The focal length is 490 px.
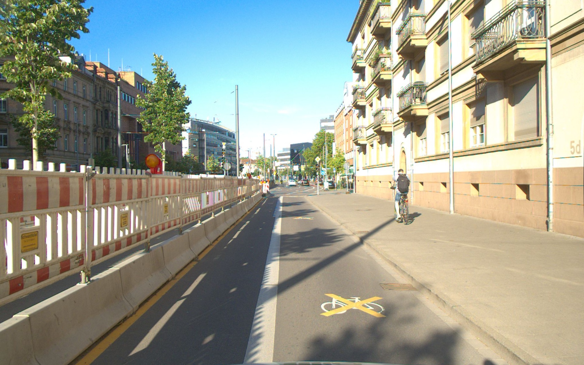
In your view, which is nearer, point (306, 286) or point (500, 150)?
point (306, 286)

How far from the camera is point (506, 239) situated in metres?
11.2

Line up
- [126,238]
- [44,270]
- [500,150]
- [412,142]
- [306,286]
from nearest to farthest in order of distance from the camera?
[44,270] → [126,238] → [306,286] → [500,150] → [412,142]

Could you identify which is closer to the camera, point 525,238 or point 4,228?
point 4,228

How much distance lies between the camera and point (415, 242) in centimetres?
1137

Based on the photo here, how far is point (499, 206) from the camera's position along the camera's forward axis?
15.7 m

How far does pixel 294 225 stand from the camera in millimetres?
16864

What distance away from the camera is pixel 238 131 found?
46057 mm

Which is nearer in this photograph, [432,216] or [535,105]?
[535,105]

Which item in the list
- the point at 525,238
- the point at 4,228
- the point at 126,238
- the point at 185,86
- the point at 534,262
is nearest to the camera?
the point at 4,228

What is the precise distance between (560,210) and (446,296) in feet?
24.6

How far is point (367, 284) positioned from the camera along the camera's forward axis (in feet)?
24.6

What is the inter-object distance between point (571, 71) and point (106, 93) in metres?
76.0

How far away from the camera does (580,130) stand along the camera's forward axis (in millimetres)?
11271

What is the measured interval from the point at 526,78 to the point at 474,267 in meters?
7.82

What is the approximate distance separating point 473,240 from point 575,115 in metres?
3.71

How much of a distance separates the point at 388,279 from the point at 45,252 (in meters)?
5.33

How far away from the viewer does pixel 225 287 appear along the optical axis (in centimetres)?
710

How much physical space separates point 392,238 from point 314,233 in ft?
9.05

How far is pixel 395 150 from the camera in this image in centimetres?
3100

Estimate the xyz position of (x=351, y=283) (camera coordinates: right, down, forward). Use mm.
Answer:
(841, 1522, 7556)

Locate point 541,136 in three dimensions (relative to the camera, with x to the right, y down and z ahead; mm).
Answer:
(6429, -1080, 12892)

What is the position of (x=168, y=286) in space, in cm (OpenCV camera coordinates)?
(-187, 149, 720)
